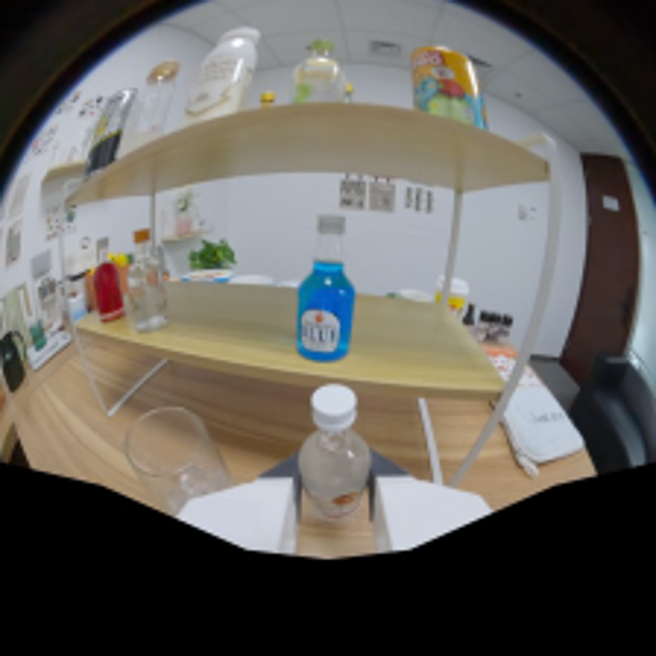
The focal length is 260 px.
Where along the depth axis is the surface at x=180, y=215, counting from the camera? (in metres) 1.20 m
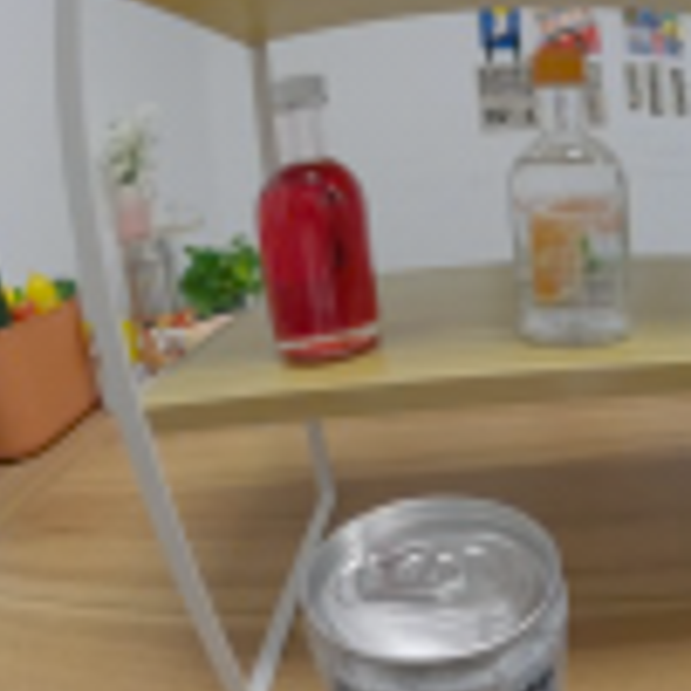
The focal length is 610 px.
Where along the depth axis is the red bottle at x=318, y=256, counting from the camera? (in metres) 0.19 m
